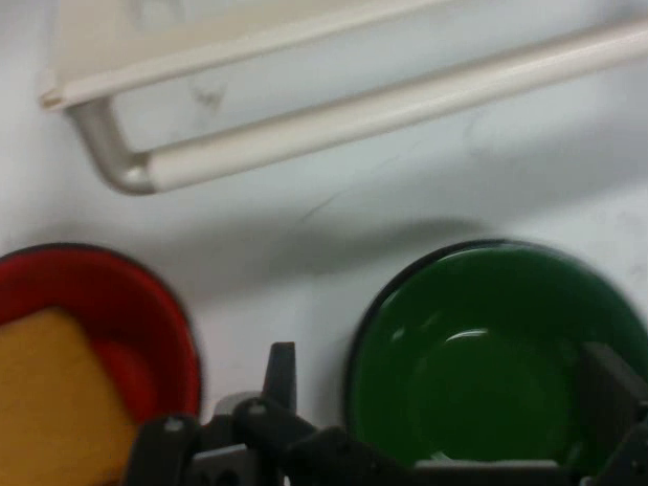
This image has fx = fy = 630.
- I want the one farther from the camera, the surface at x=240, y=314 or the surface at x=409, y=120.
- The surface at x=240, y=314.
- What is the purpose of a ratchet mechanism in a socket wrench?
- It allows a fastener to be turned in one direction while the handle swings back freely without removing the tool.
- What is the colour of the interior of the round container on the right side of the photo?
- The interior of the container on the right is green.
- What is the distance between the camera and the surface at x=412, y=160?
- 41.2 cm.
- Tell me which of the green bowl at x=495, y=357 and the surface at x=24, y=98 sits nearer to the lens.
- The green bowl at x=495, y=357.
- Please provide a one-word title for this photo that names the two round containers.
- Bowls
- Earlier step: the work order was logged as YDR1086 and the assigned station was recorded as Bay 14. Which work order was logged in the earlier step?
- Work order YDR1086
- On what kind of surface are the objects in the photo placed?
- A whitish surface with faint marks
